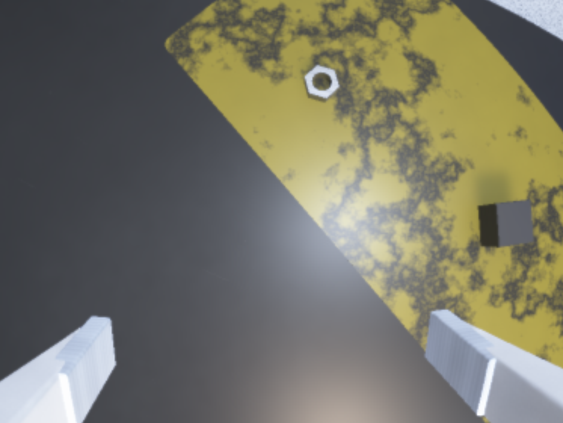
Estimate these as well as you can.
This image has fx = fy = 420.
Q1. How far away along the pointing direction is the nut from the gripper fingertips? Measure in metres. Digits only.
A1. 0.232

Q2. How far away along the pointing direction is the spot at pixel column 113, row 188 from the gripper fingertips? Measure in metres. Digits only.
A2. 0.238

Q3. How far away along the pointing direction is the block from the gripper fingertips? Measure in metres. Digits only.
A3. 0.169

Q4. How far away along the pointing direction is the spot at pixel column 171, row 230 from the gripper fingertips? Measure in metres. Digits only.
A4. 0.228

